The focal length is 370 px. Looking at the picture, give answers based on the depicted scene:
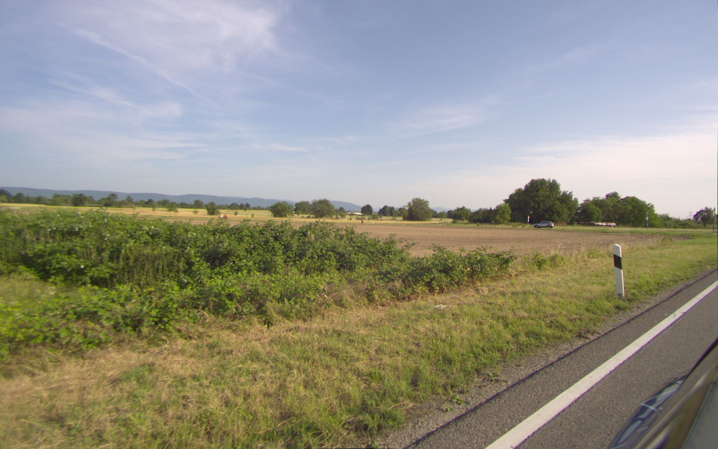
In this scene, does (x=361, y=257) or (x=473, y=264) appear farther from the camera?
(x=361, y=257)

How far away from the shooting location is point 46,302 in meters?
9.61

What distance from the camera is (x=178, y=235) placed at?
12810 mm

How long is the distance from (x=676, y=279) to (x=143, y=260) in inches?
584

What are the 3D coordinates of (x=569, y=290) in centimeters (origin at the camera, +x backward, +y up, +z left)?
(-811, -148, -470)

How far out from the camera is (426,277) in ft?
29.9

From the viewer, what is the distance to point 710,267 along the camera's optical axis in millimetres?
12640

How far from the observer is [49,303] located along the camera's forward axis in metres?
9.22

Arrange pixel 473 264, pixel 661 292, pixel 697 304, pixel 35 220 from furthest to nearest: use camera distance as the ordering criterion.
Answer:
pixel 35 220 > pixel 473 264 > pixel 661 292 > pixel 697 304

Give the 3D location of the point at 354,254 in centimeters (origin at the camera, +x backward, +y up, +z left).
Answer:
(-1286, -114, 0)

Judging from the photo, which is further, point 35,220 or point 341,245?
point 35,220

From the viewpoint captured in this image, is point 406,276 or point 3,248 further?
point 3,248

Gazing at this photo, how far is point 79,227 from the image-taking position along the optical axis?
43.5 ft

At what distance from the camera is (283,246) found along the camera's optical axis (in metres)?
12.2

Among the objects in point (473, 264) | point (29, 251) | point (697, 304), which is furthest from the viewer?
point (29, 251)

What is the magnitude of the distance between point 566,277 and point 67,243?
15.3m

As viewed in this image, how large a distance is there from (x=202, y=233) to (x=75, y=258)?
4064mm

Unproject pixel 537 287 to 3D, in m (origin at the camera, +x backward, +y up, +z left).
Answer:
(-8.29, -1.45, -4.10)

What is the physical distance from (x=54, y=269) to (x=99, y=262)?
1.54 m

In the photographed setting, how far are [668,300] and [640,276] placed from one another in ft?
11.8

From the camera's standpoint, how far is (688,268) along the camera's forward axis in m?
11.9

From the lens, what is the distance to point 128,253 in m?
11.5

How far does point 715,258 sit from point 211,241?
20.0 m
